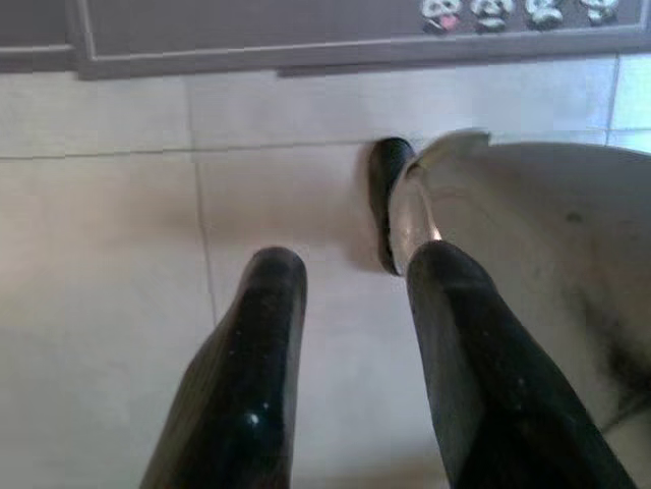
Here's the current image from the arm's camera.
- lens-to-spot at pixel 96,125 distance: 559 mm
- measured depth of the spot at pixel 430,45: 538 mm
- the spot at pixel 359,310 distance to camera: 617 mm
